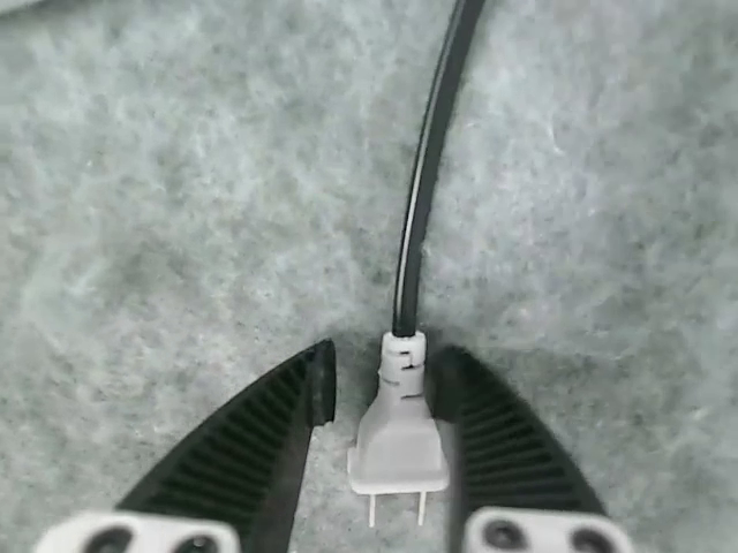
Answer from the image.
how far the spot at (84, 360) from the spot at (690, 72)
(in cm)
approx. 14.7 centimeters
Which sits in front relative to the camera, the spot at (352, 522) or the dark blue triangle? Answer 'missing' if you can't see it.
missing
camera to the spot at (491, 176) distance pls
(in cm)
approx. 11.3 centimeters
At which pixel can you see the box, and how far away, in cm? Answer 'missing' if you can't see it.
missing
